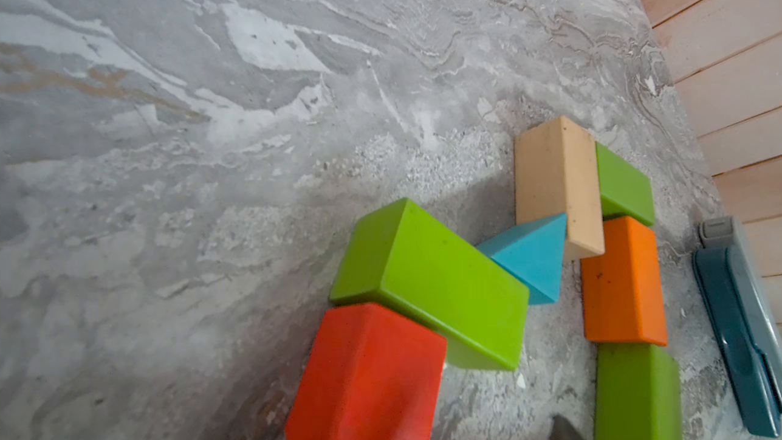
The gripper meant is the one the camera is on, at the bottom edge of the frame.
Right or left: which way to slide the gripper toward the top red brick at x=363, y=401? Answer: From what I can see, left.
